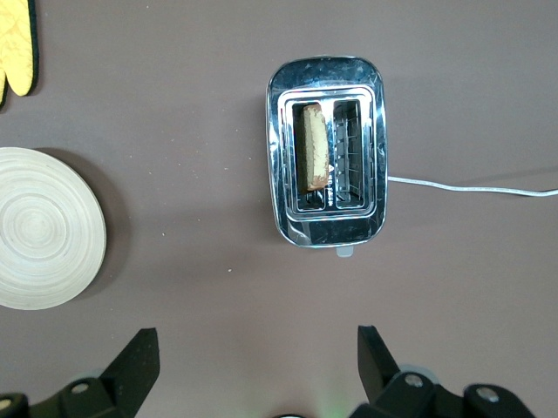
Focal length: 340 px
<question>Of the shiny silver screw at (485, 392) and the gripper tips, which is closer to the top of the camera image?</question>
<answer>The gripper tips are closer to the top edge than the shiny silver screw at (485, 392).</answer>
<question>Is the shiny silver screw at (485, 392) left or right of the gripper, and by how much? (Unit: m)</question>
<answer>Just about 0.069 meters to the right.</answer>
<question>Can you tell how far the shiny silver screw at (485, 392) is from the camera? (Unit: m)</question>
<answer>It's 0.096 meters away.</answer>
